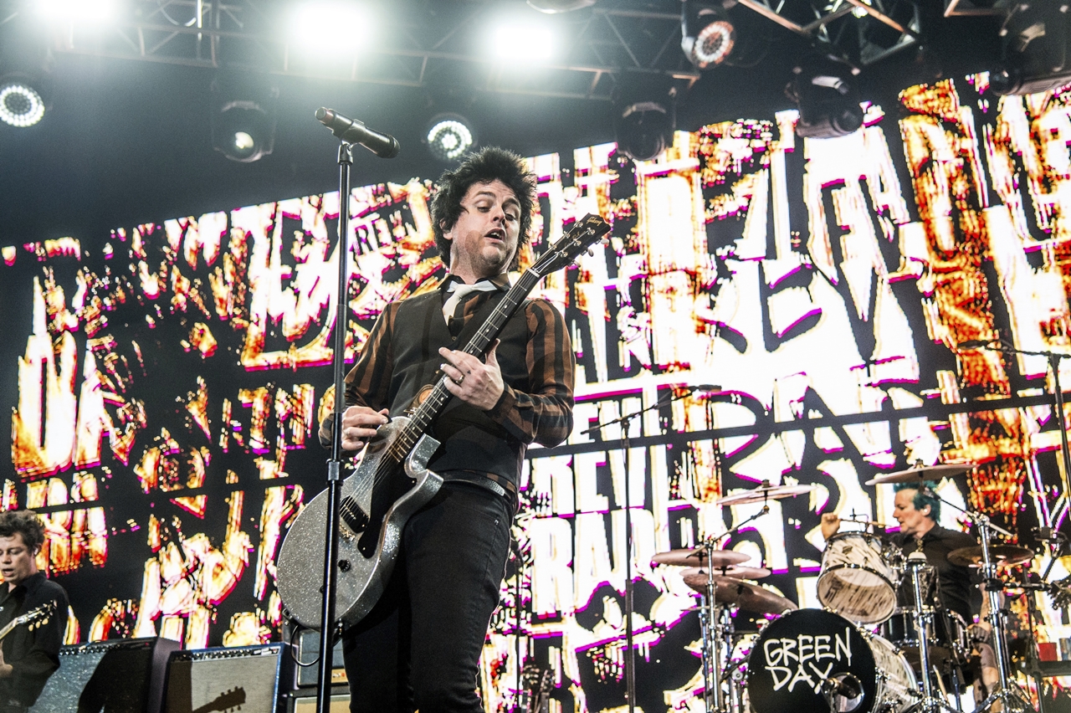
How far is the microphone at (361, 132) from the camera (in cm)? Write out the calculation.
Edges: (315, 114), (399, 151)
Physical size across the line of sight ≈ 16.9 cm
Size in pixels = √((399 - 315)² + (151 - 114)²) = 92 px
Focal length ≈ 1550 px
Distance from the camera = focal length × physical size / size in pixels = 1550 × 16.9 / 92 = 284.7 cm
